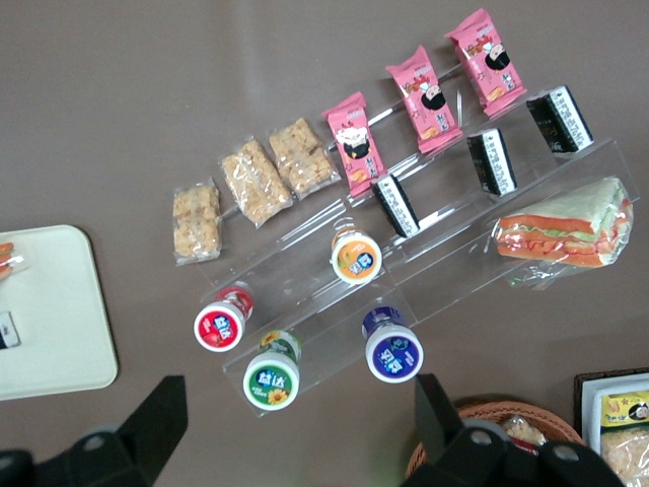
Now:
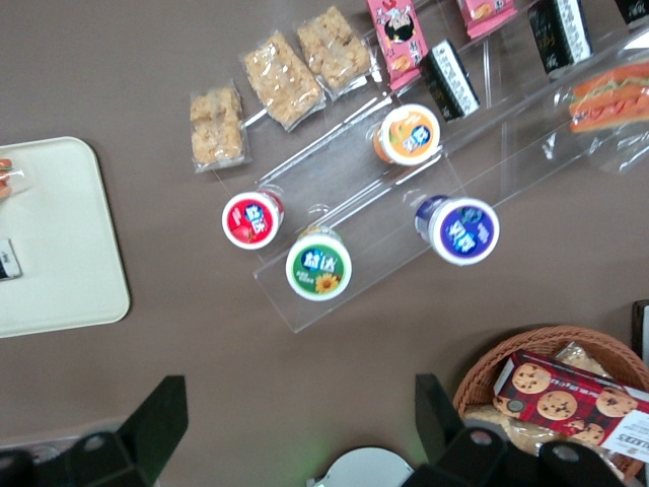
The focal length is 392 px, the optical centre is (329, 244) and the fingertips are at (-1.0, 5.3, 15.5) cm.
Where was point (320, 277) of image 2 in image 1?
[272, 392]
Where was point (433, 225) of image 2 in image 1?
[368, 350]
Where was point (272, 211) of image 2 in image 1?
[237, 320]
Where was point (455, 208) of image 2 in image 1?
[385, 338]
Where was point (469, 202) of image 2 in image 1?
[397, 333]
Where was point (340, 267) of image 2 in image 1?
[288, 384]
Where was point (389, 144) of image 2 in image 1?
[338, 268]
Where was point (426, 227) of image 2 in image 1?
[365, 345]
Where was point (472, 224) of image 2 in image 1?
[399, 351]
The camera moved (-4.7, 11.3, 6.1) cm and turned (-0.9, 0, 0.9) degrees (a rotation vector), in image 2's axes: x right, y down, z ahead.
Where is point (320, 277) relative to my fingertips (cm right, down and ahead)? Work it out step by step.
Match in image 1: (272, 392)
Lens distortion: small
Without the rotation = (272, 392) rotated by (0.9, 0, -0.9) degrees = (275, 386)
Disparity in y = 386 - 277 = 109 px
Pixels from centre = 386 - 244 = 142 px
Depth = (focal length * move down - pixels from centre * move ahead) / disparity = (392 * 11.3 - 142 * 6.1) / 109 = (4429.6 - 866.2) / 109 = 3563.4 / 109 = 32.7 cm
Right of the camera = (x - centre x) * depth / focal length = (320 - 329) * 32.7 / 392 = -0.8 cm
Down from the camera = (y - centre y) * depth / focal length = (277 - 244) * 32.7 / 392 = 2.8 cm
From the fingertips = (right, down, depth) - fingertips = (-0.8, 2.8, 32.7) - (-1.0, 5.3, 15.5) = (0.2, -2.5, 17.2) cm
Between the fingers? no
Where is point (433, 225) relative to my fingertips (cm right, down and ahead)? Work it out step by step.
Match in image 1: (368, 350)
Lens distortion: small
Without the rotation = (368, 350) rotated by (0.9, 0, -0.9) degrees = (369, 343)
Disparity in y = 343 - 225 = 118 px
Pixels from centre = 343 - 244 = 99 px
Depth = (focal length * move down - pixels from centre * move ahead) / disparity = (392 * 11.3 - 99 * 6.1) / 118 = (4429.6 - 603.9) / 118 = 3825.7 / 118 = 32.4 cm
Right of the camera = (x - centre x) * depth / focal length = (433 - 329) * 32.4 / 392 = 8.6 cm
Down from the camera = (y - centre y) * depth / focal length = (225 - 244) * 32.4 / 392 = -1.6 cm
From the fingertips = (right, down, depth) - fingertips = (8.6, -1.6, 32.4) - (-1.0, 5.3, 15.5) = (9.6, -6.9, 16.9) cm
Between the fingers? no
